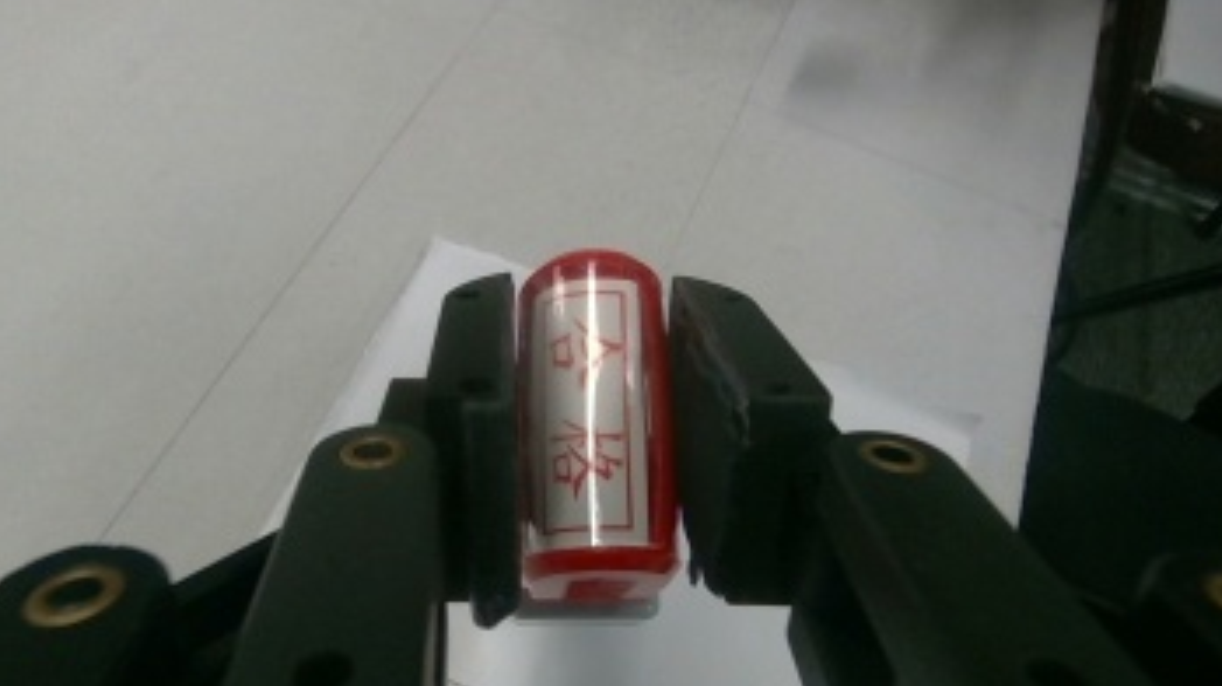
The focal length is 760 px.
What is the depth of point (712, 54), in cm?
25.9
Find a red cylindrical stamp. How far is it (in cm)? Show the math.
Position in the image: (593, 341)
Edge pixels: (593, 253), (601, 603)
Size in the image = √((601 − 593)² + (603 − 253)²) = 350 px
Physical size ≈ 4.7 cm
Distance = focal length × physical size ÷ size in the image = 760 × 4.7 ÷ 350 = 10.2 cm
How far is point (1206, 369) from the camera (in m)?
1.020
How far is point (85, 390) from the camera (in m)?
0.191
